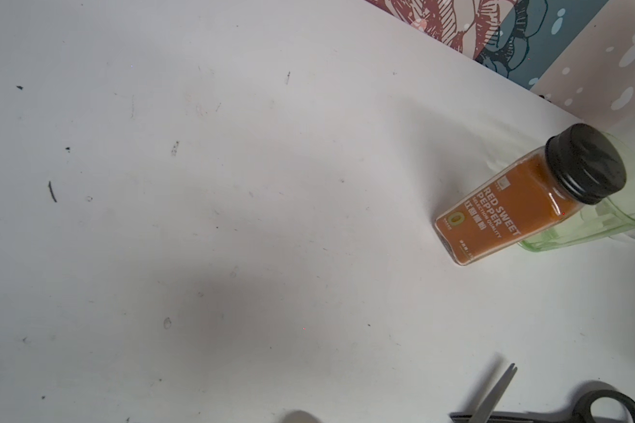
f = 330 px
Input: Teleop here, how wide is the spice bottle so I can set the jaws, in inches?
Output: 1.7
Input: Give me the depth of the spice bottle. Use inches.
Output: 7.0
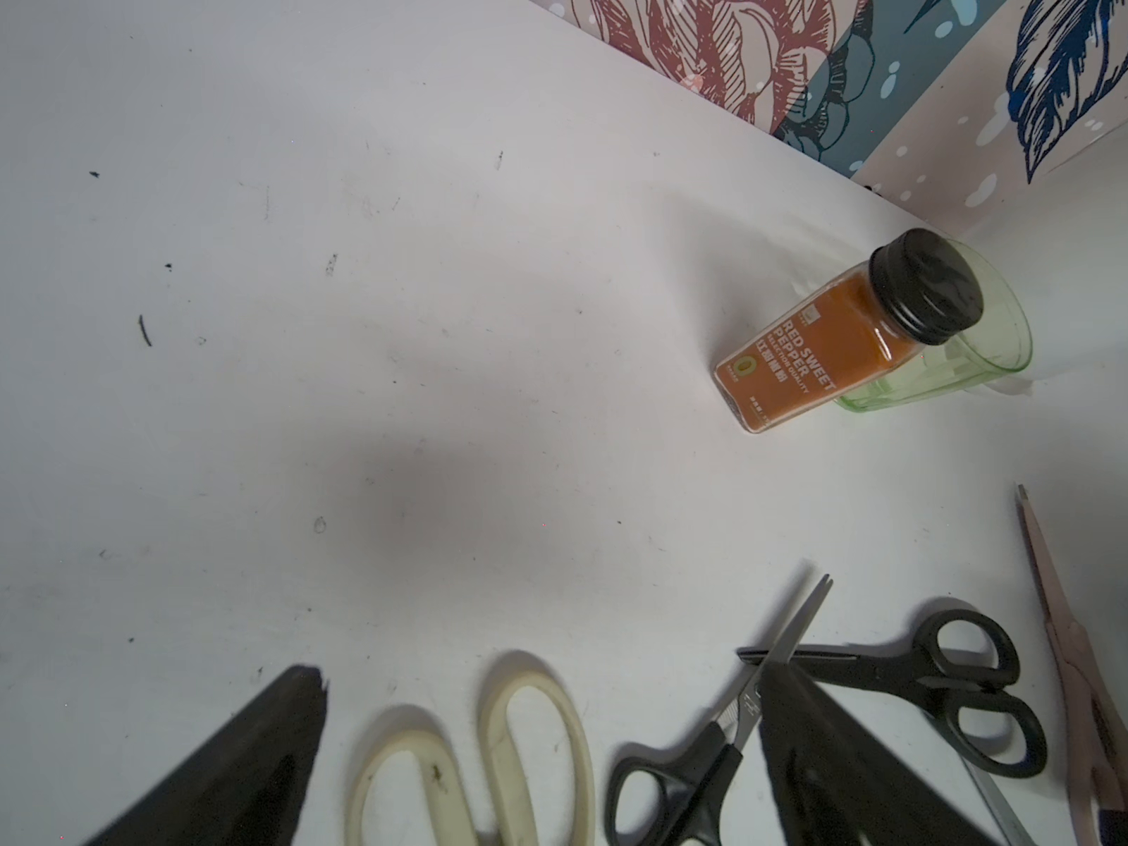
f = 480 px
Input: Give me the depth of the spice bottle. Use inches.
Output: 7.2
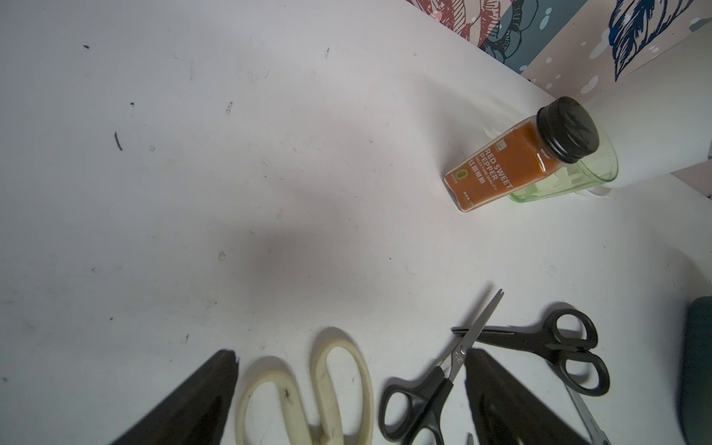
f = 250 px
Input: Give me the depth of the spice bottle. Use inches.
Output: 6.6
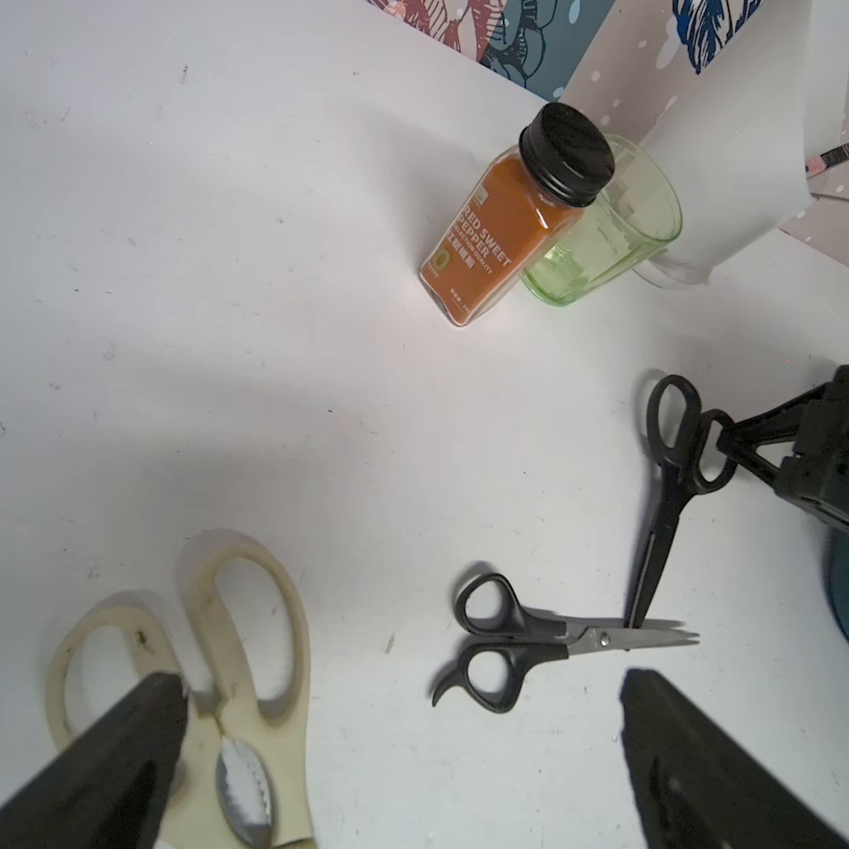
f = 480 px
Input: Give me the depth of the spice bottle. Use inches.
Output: 8.5
